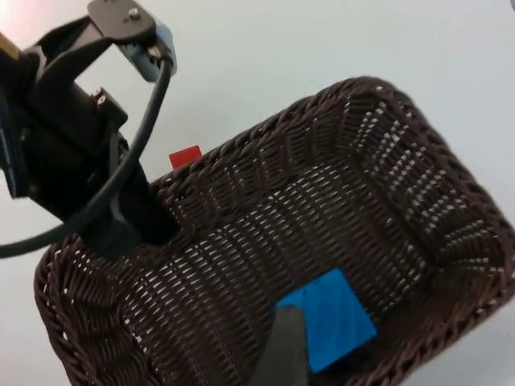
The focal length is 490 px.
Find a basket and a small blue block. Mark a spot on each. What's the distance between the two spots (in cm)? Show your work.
Basket: at (346, 181), depth ≈ 44.7 cm
Small blue block: at (339, 325), depth ≈ 33.5 cm
Gap in the image plane ≈ 10.7 cm
Depth gap = 44.7 - 33.5 = 11.2 cm
Total distance = √(gap in the image plane² + depth gap²) = √(10.7² + 11.2²) = 15.5 cm
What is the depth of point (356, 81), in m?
0.405
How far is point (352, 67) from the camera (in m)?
0.530
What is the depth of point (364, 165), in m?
0.443
